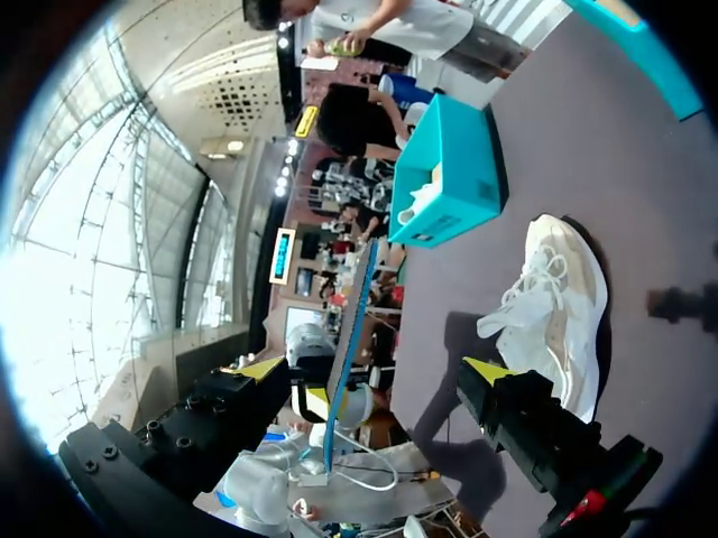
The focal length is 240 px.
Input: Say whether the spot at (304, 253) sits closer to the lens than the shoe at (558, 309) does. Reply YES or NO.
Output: NO
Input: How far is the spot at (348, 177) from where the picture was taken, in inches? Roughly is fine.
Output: About 163 inches.
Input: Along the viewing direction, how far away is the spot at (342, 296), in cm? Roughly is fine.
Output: About 283 centimetres from the camera.
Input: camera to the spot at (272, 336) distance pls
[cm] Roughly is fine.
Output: It's roughly 631 centimetres from the lens.
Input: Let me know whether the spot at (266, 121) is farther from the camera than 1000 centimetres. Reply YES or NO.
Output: NO
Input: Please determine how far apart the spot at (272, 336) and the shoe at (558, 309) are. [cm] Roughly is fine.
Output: That's roughly 713 centimetres.
